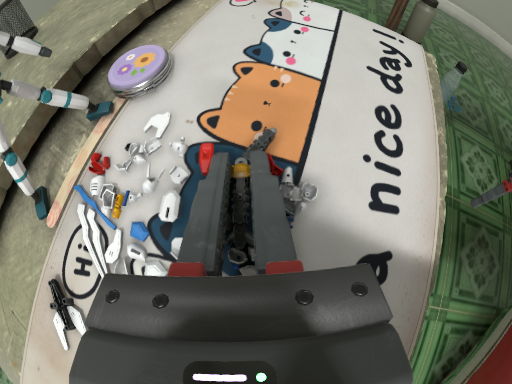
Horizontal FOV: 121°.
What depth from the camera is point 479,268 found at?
0.441m

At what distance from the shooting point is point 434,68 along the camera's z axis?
0.240 m

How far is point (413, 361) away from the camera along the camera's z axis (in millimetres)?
375

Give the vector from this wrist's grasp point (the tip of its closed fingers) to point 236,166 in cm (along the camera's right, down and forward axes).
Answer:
(-0.3, 0.3, 0.1)

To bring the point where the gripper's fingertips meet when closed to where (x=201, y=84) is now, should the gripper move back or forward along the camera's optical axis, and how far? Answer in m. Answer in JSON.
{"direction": "forward", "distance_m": 0.045}

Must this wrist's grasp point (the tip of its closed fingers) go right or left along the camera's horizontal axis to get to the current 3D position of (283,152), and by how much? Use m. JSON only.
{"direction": "right", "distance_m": 0.032}

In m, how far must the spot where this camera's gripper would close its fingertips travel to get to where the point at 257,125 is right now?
0.045

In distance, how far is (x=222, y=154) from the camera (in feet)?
0.515

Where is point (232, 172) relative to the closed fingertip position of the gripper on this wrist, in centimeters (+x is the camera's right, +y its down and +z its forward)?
(-0.5, 0.7, 0.0)

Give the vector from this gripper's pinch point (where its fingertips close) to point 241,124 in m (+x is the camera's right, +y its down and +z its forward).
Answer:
(-0.001, -0.035, 0.028)

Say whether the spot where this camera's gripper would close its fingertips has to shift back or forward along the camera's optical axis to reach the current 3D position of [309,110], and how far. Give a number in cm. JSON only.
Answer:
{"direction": "forward", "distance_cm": 3.3}

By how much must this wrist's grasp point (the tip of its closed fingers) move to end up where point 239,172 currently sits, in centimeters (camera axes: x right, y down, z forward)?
(0.0, 0.7, -0.1)

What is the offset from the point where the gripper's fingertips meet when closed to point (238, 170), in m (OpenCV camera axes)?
(-0.001, 0.006, 0.000)

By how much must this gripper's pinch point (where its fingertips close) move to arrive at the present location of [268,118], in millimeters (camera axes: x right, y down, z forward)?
(21, -41, 30)

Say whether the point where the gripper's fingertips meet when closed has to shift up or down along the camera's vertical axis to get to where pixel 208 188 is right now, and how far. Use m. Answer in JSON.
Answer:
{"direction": "down", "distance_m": 0.019}

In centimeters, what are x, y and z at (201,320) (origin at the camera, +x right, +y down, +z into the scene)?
(-1.3, 3.1, 5.1)

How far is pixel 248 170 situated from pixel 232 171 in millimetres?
11

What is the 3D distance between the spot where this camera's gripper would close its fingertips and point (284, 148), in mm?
41
